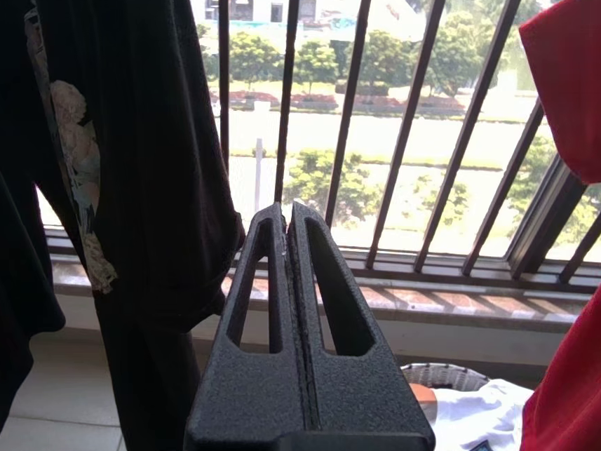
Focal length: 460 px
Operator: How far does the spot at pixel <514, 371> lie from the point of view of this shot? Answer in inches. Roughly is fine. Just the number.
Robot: 60
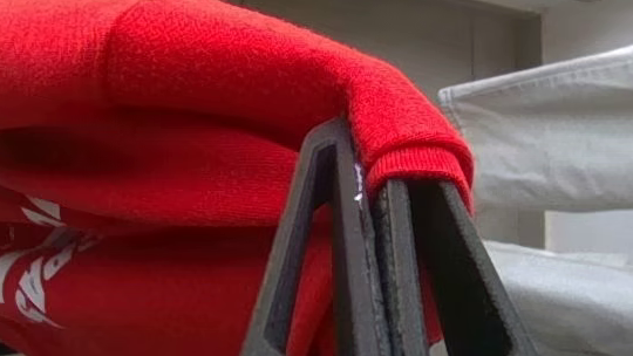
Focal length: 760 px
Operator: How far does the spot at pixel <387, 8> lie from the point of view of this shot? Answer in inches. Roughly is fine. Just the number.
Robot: 67
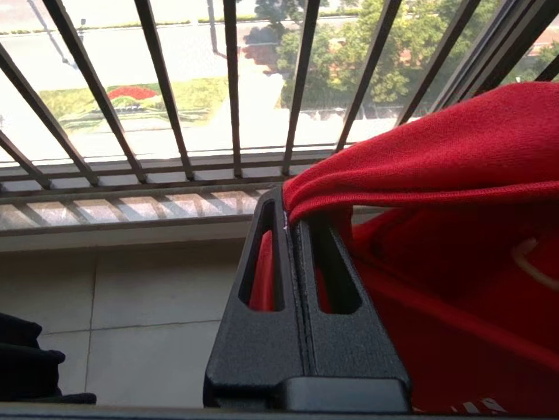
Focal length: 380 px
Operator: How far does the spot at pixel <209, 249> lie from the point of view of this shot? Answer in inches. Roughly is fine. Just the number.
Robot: 53
